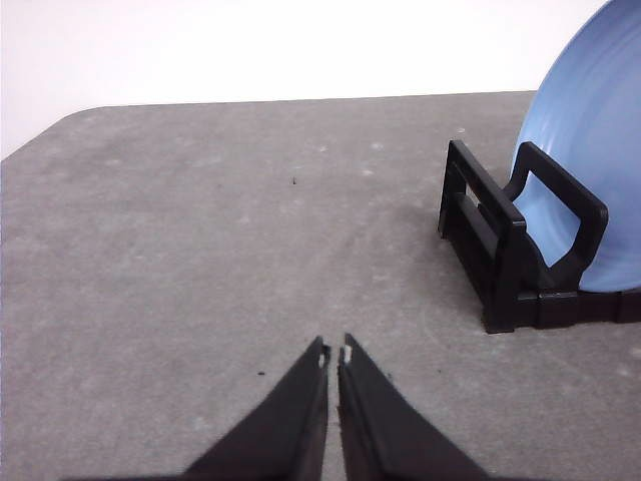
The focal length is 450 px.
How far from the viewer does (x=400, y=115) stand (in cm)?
62.1

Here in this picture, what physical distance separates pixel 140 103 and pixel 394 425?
729mm

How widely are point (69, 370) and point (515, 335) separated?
265 mm

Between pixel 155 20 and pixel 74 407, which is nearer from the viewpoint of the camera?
pixel 74 407

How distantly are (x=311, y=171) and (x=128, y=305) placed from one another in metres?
0.24

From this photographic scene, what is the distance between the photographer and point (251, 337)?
282 mm

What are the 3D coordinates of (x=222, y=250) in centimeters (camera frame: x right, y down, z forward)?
(-8.8, 0.8, 36.3)

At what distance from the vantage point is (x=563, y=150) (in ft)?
1.15

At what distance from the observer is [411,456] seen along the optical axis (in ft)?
0.23

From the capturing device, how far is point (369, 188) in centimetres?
44.4

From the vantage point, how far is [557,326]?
0.923ft

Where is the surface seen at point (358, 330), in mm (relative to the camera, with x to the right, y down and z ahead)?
(16, 57, 285)

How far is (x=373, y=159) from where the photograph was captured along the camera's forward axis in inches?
19.79

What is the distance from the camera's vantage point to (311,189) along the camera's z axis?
1.467ft

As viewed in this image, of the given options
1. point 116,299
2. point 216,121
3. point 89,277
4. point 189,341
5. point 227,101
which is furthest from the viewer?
point 227,101

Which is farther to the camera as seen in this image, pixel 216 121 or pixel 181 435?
pixel 216 121

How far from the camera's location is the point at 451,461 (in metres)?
0.07

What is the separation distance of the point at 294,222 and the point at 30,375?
0.21 metres

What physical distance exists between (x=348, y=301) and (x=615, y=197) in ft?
0.62

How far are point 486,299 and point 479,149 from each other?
0.918 feet

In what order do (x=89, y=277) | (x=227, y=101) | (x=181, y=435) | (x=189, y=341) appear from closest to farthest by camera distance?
1. (x=181, y=435)
2. (x=189, y=341)
3. (x=89, y=277)
4. (x=227, y=101)

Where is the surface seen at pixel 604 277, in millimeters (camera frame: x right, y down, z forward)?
(159, 22, 268)

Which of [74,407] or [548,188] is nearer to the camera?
[74,407]
